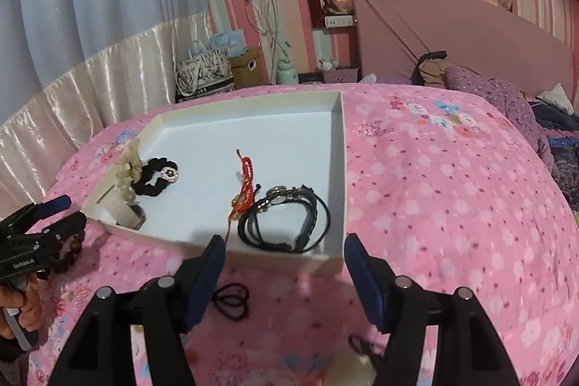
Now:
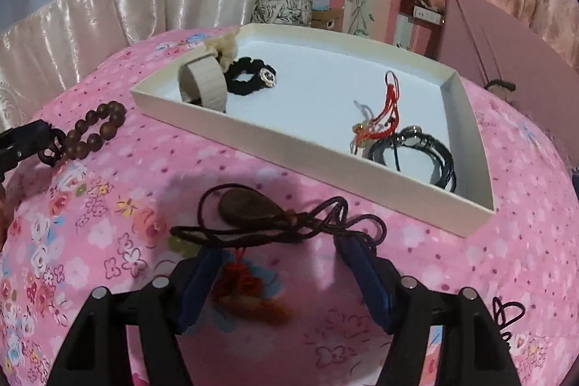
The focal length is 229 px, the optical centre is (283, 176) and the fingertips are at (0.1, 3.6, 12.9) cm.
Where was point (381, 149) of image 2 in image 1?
[253, 215]
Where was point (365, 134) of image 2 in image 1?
[235, 209]
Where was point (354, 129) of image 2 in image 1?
[232, 203]
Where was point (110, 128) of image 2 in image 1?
[76, 244]
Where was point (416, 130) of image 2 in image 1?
[279, 190]
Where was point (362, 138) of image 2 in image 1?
[234, 212]
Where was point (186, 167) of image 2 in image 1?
[127, 268]
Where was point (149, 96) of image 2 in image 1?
[91, 218]
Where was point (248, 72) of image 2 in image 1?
[158, 171]
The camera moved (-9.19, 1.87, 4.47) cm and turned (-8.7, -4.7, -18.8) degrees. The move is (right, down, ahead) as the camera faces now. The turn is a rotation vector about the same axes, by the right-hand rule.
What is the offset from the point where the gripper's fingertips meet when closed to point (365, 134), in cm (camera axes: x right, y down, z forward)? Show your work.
In image 1: (235, 209)
Lens distortion: small
With the camera's turn undone = (235, 209) rotated by (8.7, 4.7, 18.8) degrees = (252, 161)
Disparity in x = 252 - 365 = -113 px
Pixels from centre = 252 - 283 = -31 px
Depth = (focal length * move right - pixels from centre * move ahead) / disparity = (229 * (-9.19) - (-31) * 4.47) / (-113) = (-2104.51 - (-138.57)) / (-113) = -1965.94 / (-113) = 17.4 cm
Right of the camera ~ 6.6 cm
Down from the camera ~ -3.3 cm
From the fingertips = (right, down, depth) - fingertips = (6.6, -3.3, 17.4) - (0.1, 3.6, 12.9) = (6.5, -6.9, 4.5) cm
Between the fingers? no
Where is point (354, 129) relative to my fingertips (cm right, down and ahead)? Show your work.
In image 1: (232, 203)
Lens distortion: small
With the camera's turn undone = (232, 203) rotated by (8.7, 4.7, 18.8) degrees = (251, 154)
Disparity in x = 251 - 354 = -103 px
Pixels from centre = 251 - 283 = -32 px
Depth = (focal length * move right - pixels from centre * move ahead) / disparity = (229 * (-9.19) - (-32) * 4.47) / (-103) = (-2104.51 - (-143.04)) / (-103) = -1961.47 / (-103) = 19.0 cm
Right of the camera ~ 6.2 cm
Down from the camera ~ -4.1 cm
From the fingertips = (right, down, depth) - fingertips = (6.2, -4.1, 19.0) - (0.1, 3.6, 12.9) = (6.1, -7.7, 6.1) cm
Between the fingers? no
